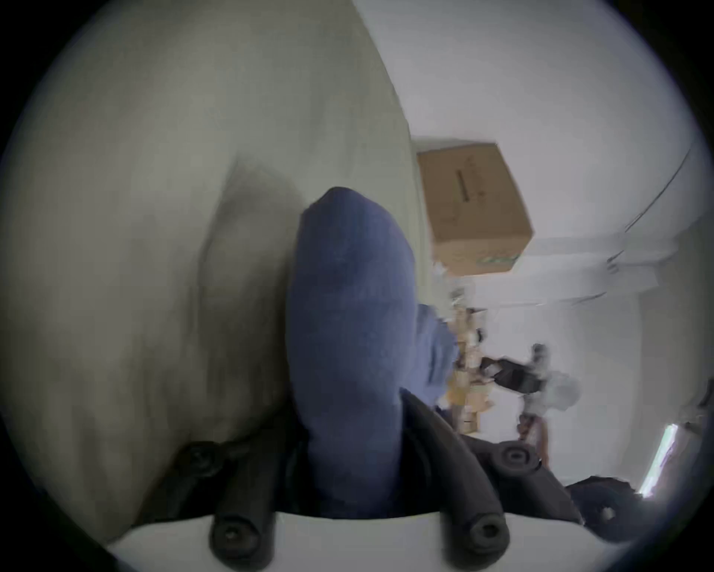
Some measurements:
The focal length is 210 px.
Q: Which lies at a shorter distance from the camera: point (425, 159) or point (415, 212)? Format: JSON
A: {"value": "point (415, 212)"}
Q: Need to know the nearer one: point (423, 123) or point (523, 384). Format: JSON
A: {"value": "point (523, 384)"}
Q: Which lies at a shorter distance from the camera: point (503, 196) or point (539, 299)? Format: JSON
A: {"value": "point (503, 196)"}
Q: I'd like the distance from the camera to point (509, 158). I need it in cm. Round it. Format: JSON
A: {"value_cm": 92}
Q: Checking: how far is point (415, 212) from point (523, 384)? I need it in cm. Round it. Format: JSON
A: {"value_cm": 39}
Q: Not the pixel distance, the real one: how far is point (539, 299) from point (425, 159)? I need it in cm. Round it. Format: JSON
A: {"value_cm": 301}
